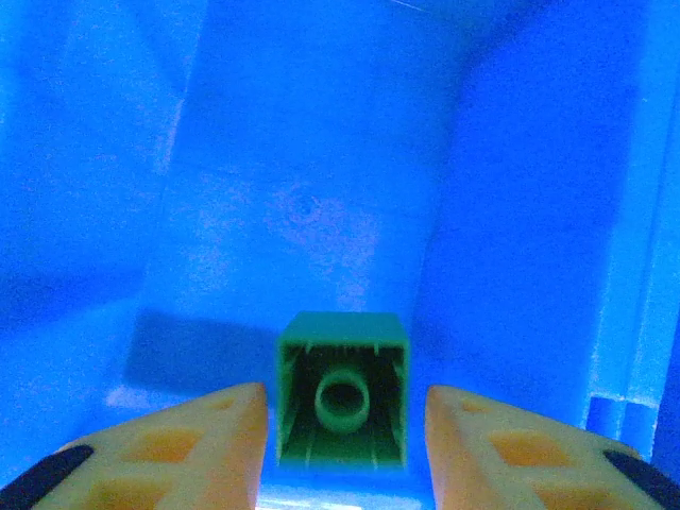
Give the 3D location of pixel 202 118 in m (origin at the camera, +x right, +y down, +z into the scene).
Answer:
(-0.062, -0.061, 0.185)

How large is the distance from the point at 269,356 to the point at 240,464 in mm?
119

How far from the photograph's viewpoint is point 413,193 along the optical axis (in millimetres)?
203

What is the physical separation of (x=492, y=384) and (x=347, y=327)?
0.232 ft

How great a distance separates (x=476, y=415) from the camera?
7.3 cm

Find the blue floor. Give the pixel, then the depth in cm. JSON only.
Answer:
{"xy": [308, 213], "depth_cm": 19.4}

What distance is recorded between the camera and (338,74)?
0.196 m

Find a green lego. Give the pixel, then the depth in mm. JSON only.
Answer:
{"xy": [340, 398], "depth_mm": 96}

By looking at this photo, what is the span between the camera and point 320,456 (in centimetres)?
8.6

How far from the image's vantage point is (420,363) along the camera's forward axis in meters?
0.187

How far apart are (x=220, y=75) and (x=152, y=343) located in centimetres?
12.3

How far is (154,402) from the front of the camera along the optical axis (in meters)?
0.181

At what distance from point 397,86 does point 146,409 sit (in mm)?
190

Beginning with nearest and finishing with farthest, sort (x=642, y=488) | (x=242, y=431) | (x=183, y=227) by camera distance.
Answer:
(x=642, y=488)
(x=242, y=431)
(x=183, y=227)

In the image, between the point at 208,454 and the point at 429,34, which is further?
the point at 429,34

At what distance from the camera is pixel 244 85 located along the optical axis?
18.8 centimetres

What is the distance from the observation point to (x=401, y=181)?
0.202 metres

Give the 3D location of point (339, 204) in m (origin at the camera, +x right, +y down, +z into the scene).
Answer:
(0.000, -0.024, 0.197)

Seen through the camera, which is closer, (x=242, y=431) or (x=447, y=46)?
(x=242, y=431)
